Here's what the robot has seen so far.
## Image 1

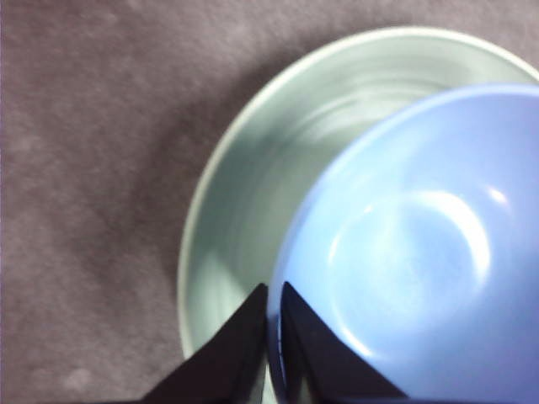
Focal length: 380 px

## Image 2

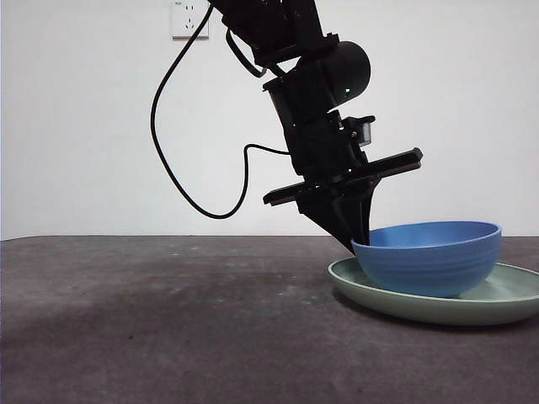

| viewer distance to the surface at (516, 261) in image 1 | 158 mm |
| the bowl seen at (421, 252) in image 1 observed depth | 160 mm |
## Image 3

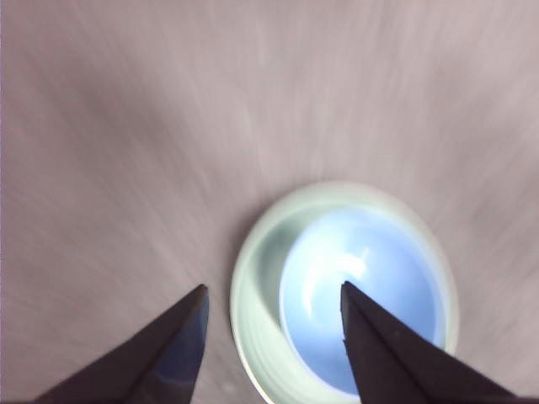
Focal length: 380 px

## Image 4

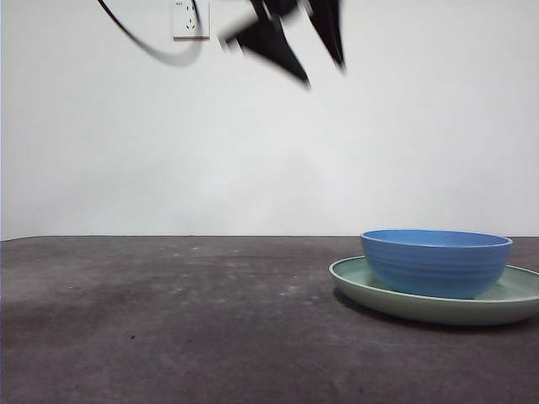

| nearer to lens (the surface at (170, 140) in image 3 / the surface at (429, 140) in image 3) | The surface at (170, 140) in image 3 |
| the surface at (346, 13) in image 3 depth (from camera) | 490 mm |
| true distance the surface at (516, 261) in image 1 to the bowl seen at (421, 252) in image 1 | 39 mm |
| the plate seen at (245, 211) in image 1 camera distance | 151 mm |
